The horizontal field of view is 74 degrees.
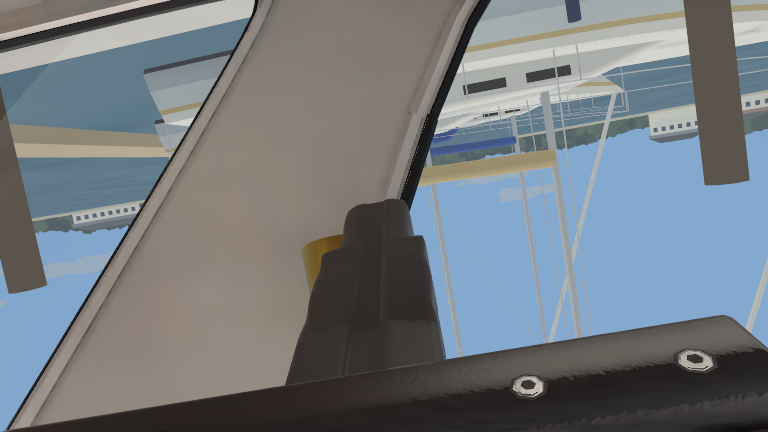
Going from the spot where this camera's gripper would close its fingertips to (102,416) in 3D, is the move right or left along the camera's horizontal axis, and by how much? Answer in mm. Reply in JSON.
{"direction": "left", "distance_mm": 42}

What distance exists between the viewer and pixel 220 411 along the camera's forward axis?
74 millimetres

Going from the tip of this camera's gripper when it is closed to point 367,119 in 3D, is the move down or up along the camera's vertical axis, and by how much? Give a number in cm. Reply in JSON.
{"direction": "up", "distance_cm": 10.0}

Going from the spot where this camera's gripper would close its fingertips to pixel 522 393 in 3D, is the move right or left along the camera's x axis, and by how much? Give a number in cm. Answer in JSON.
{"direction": "right", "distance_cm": 1.8}

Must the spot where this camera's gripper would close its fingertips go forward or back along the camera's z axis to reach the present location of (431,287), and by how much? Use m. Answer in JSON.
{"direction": "back", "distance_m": 0.067}

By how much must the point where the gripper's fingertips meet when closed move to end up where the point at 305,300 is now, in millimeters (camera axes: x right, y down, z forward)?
(-69, 69, 268)

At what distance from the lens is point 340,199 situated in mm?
480

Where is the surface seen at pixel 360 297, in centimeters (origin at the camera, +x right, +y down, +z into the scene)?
(-0.5, 1.9, 11.9)

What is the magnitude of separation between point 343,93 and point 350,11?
0.10m

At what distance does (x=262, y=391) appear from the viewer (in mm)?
76

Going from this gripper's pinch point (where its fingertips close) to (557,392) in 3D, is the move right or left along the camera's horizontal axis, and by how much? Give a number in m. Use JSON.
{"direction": "right", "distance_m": 0.022}

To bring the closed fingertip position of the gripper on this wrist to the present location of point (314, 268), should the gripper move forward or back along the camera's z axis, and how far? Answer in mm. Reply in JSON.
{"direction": "forward", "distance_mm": 150}

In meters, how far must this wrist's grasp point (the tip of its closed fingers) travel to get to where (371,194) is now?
0.29

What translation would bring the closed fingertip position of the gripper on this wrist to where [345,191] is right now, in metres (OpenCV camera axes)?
(-0.036, -0.029, 0.296)

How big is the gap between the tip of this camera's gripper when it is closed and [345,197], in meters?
0.30

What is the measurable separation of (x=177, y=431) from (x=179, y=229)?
1.529 ft

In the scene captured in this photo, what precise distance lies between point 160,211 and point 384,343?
47.4 cm

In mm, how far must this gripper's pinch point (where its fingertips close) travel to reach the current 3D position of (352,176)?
305

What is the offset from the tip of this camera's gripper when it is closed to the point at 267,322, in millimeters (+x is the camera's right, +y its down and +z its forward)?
(-102, 88, 268)

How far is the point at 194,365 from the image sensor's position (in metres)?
0.45
